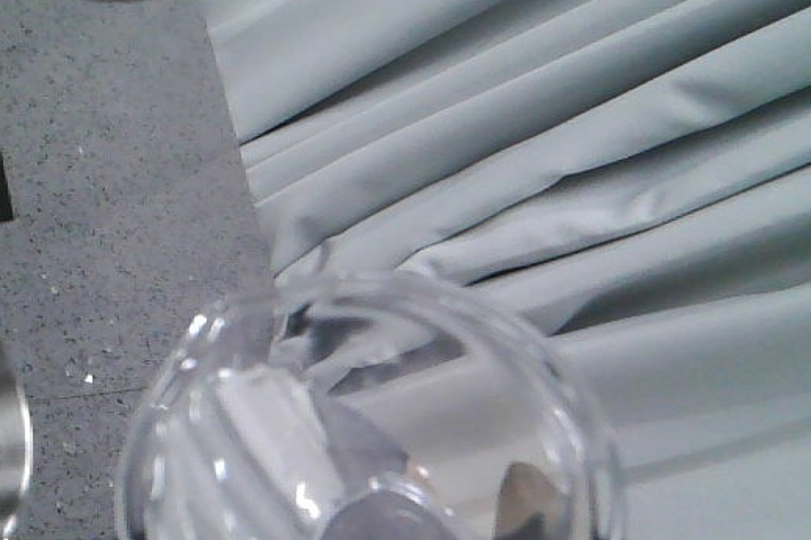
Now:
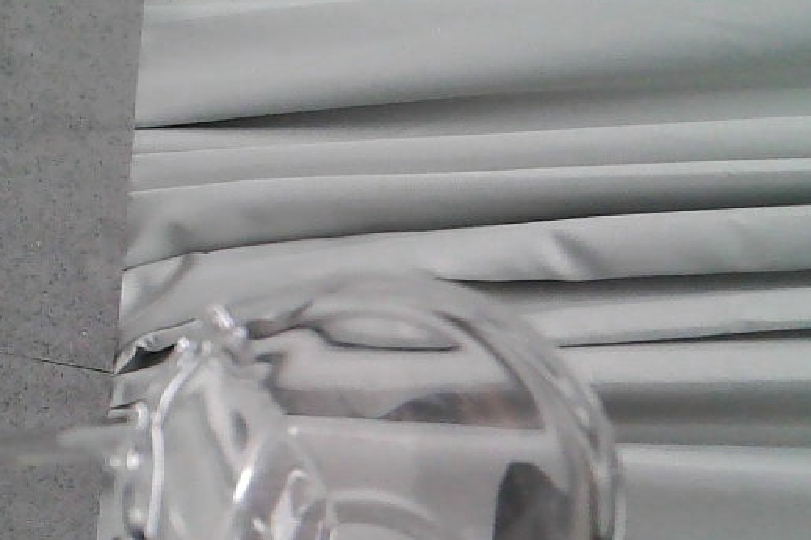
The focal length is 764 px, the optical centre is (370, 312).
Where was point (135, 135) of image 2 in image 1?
[242, 151]
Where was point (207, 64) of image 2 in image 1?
[281, 59]
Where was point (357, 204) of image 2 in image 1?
[462, 134]
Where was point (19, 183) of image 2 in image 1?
[155, 231]
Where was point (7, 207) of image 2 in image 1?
[152, 255]
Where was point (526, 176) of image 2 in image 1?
[626, 36]
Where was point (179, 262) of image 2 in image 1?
[319, 251]
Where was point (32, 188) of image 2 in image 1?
[167, 231]
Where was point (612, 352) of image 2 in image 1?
[784, 184]
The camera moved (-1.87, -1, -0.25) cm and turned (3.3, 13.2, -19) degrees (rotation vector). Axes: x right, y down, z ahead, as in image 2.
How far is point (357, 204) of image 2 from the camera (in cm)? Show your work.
Same point in image 1: (462, 134)
Lens distortion: small
With the camera's turn undone = (462, 134) rotated by (-3.3, -13.2, 19) degrees = (333, 191)
Shift in x = 333 - 357 = -24 px
Pixels from centre = 333 - 370 = -37 px
Depth = (focal length * move right - pixels from centre * move ahead) / shift = (764 * (-1.87) - (-37) * (-0.25)) / (-24) = (-1428.68 - 9.25) / (-24) = -1437.93 / (-24) = 59.9 cm
